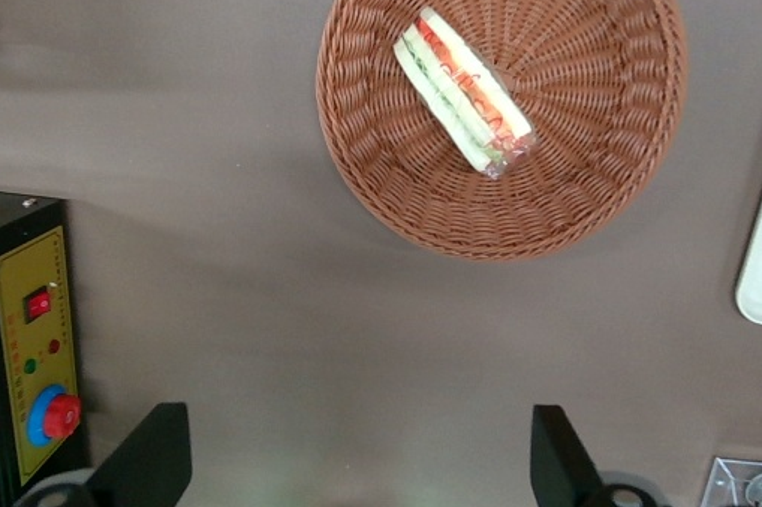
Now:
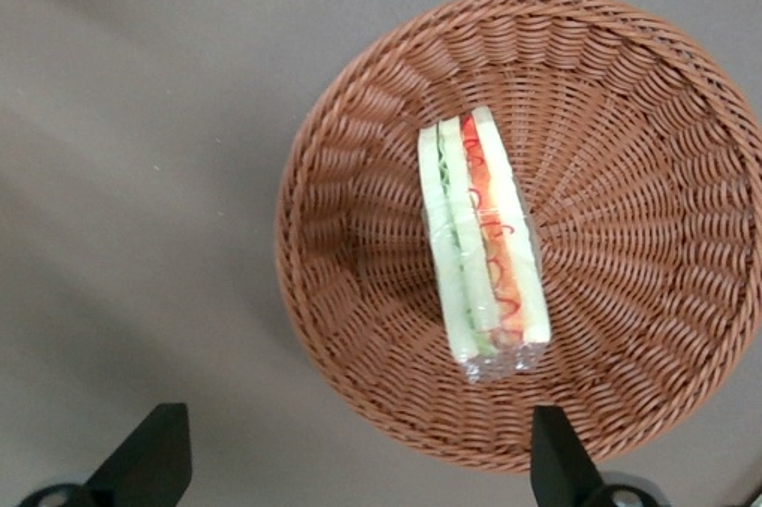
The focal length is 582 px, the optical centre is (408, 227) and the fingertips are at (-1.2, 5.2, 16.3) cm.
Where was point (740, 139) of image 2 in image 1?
out of view
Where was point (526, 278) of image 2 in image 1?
[499, 99]
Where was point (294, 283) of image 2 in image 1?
[363, 189]
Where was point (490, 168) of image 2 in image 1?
[447, 44]
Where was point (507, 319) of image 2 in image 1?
[499, 129]
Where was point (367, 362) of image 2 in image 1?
[437, 219]
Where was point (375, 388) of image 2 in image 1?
[450, 233]
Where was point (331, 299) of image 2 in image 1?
[393, 190]
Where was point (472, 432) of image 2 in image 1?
[531, 231]
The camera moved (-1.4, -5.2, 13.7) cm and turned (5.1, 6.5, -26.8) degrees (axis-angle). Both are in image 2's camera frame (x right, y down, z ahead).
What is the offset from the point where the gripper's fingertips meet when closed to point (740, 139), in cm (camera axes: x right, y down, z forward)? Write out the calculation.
Match in image 1: out of view, so can't triangulate
Estimated depth ~ 31.8 cm
Right of the camera ~ 18.3 cm
Down from the camera ~ -4.8 cm
Offset = (right, down, depth) - fingertips = (18.3, -4.8, 31.8) - (-1.2, 5.2, 16.3) = (19.5, -10.0, 15.5) cm
Between the fingers? no
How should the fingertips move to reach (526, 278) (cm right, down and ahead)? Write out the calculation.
Match in image 1: (499, 99)
Lens distortion: small
With the camera's turn undone = (499, 99) rotated by (-5.1, -6.5, 26.8) degrees = (469, 190)
Disparity in y = 190 - 278 = -88 px
Pixels from centre = 190 - 227 = -37 px
Depth = (focal length * move down - pixels from centre * move ahead) / disparity = (582 * (-5.2) - (-37) * 13.7) / (-88) = (-3026.4 - (-506.9)) / (-88) = -2519.5 / (-88) = 28.6 cm
Right of the camera = (x - centre x) * depth / focal length = (526 - 408) * 28.6 / 582 = 5.8 cm
Down from the camera = (y - centre y) * depth / focal length = (278 - 227) * 28.6 / 582 = 2.5 cm
Offset = (right, down, depth) - fingertips = (5.8, 2.5, 28.6) - (-1.2, 5.2, 16.3) = (7.0, -2.7, 12.3) cm
Between the fingers? no
